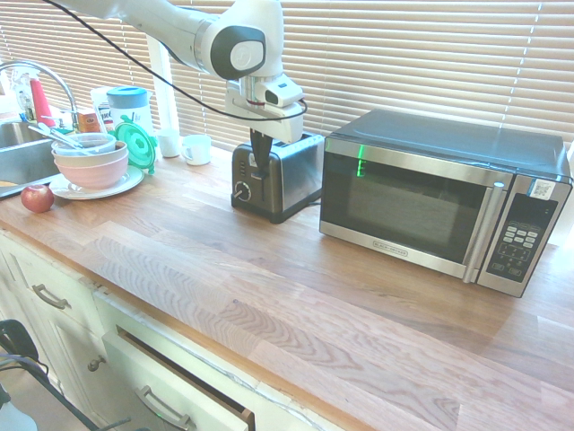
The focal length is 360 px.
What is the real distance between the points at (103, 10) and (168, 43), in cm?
19.8
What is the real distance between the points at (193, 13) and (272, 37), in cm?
13.7
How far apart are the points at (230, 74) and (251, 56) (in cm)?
4.7
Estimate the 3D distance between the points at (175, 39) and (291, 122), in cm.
24.5
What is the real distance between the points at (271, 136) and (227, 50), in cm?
23.0
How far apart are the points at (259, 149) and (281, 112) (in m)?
0.13
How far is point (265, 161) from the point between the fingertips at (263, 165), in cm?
2.1
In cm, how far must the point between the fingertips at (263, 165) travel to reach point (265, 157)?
3.2
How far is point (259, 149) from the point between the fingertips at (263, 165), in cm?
4.8
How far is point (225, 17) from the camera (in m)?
0.57
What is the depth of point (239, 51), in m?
0.57
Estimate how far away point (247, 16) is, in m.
0.58
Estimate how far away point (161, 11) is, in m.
0.58
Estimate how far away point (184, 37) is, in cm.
59.8
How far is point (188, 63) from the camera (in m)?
0.64
